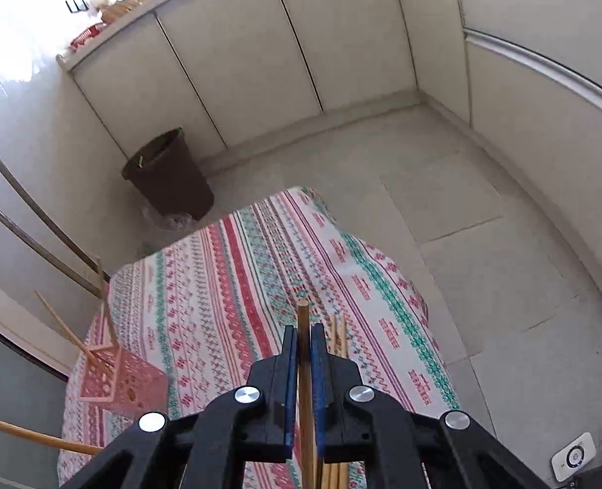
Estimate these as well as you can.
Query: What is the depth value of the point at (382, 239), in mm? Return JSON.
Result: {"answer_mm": 737}
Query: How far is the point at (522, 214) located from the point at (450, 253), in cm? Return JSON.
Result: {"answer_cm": 24.8}
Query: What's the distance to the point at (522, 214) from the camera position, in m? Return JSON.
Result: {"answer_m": 0.633}
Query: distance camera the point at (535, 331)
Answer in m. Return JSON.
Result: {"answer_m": 0.455}
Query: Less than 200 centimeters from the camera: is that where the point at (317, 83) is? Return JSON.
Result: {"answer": true}
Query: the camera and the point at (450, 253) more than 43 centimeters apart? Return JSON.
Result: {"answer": true}
